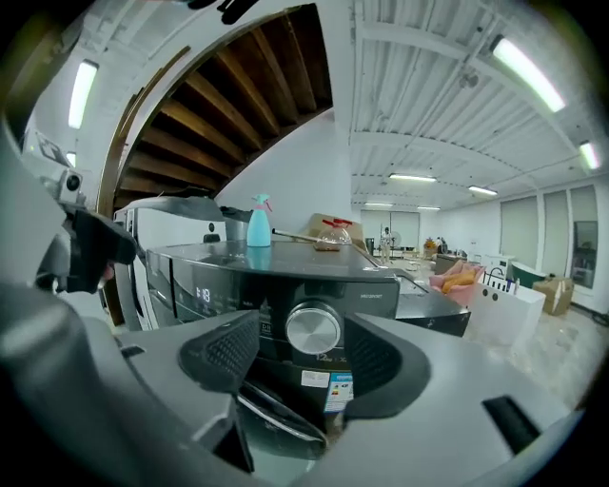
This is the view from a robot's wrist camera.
| farthest of pixel (x=294, y=355) and pixel (x=382, y=327) | pixel (x=294, y=355) |
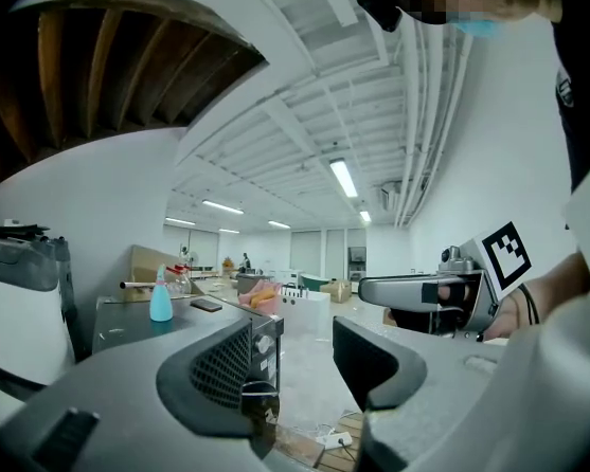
| farthest of pixel (x=300, y=365) and pixel (x=199, y=215) | pixel (x=199, y=215) |
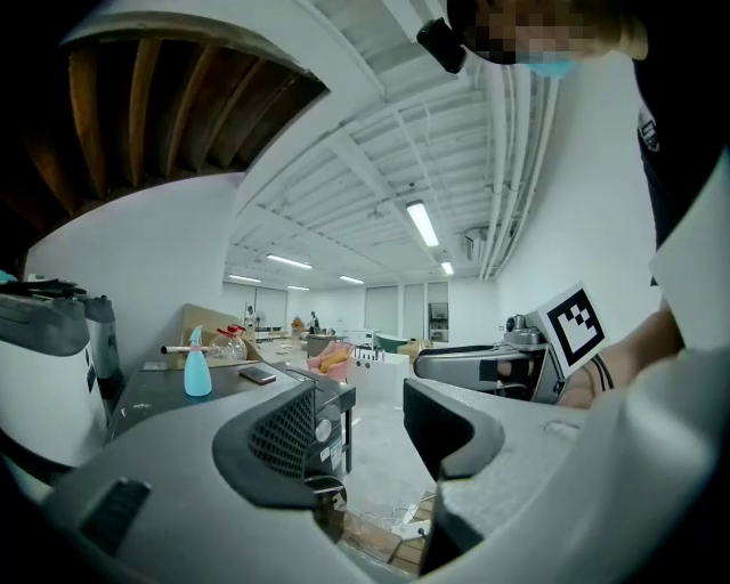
| farthest of pixel (x=205, y=327) and pixel (x=457, y=254) | pixel (x=457, y=254) |
